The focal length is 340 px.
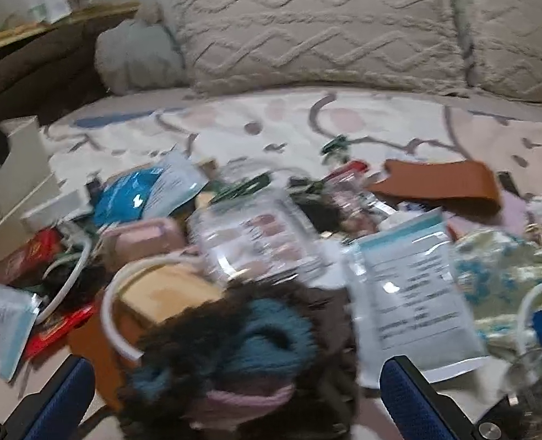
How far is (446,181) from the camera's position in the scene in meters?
0.238

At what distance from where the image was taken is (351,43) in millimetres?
671

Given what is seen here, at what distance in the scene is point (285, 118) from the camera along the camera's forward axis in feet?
1.480

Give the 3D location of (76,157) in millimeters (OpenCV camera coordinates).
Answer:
(-313, -111, 486)

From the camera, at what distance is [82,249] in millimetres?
239

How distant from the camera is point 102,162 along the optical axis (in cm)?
45.8

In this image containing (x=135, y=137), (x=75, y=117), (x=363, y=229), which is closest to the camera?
(x=363, y=229)

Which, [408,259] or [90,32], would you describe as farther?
[90,32]

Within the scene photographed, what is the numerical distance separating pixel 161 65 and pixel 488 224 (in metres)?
0.872

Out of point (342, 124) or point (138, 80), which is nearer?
point (342, 124)

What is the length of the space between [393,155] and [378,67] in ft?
1.401

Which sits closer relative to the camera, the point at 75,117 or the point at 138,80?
the point at 75,117

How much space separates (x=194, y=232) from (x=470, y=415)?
0.642ft

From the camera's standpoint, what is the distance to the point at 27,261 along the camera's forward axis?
0.225 metres

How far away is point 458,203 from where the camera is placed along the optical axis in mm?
227

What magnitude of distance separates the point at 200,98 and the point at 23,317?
68.5cm

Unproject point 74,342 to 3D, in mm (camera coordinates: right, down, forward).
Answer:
(-125, 77, 181)

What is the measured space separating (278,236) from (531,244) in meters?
0.174

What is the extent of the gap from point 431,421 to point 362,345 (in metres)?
0.101

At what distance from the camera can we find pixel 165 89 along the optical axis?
2.921 ft

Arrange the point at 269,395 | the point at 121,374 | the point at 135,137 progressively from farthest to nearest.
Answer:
the point at 135,137
the point at 121,374
the point at 269,395

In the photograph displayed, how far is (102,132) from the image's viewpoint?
53.7cm

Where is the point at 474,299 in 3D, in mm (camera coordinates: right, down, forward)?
(119, 42, 168)
